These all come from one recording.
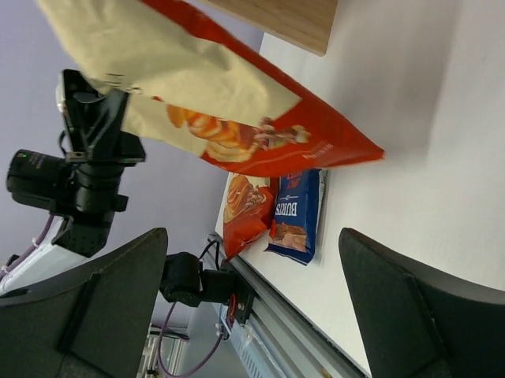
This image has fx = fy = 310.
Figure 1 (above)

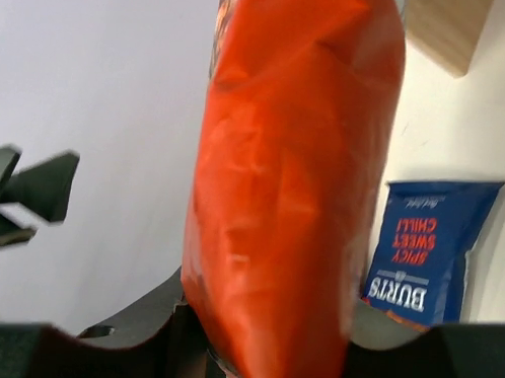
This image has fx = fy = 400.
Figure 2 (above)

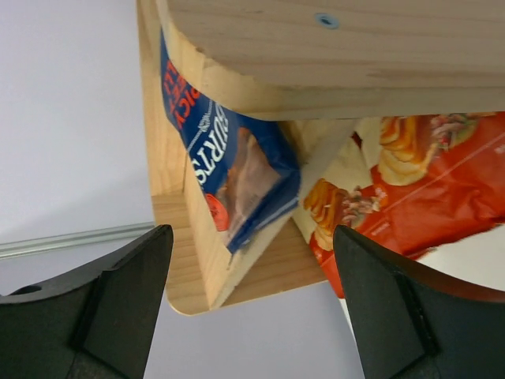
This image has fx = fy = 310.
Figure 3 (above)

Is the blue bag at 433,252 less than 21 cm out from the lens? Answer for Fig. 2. no
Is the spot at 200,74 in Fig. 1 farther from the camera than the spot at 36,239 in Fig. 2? no
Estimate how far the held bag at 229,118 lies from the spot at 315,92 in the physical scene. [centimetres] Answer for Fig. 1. approximately 31.0 cm
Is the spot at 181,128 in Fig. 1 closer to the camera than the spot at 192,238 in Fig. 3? yes
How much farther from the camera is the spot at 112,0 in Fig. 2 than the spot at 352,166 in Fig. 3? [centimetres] 33.1 cm
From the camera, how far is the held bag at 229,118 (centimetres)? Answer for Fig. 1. approximately 23.9 cm
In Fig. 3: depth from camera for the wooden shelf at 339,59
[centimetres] approximately 10.3 cm
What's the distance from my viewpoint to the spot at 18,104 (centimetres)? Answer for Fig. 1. approximately 72.4 cm
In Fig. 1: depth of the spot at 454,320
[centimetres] approximately 6.4 cm
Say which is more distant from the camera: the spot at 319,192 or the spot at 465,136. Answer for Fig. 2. the spot at 465,136
